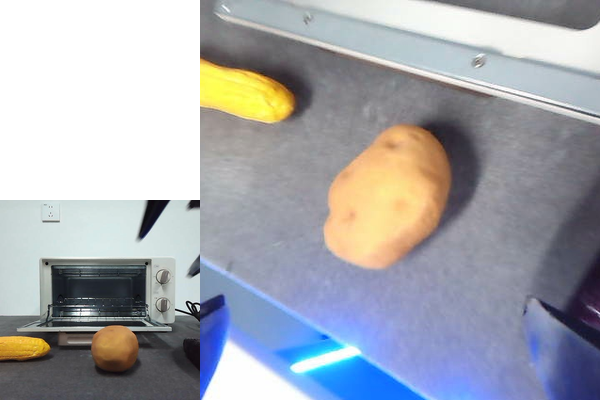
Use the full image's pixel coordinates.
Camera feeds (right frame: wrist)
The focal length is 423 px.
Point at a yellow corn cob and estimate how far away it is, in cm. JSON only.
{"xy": [224, 87], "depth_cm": 31.5}
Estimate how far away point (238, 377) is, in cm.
34.2
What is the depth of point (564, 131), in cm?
25.1
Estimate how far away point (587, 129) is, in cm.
24.6
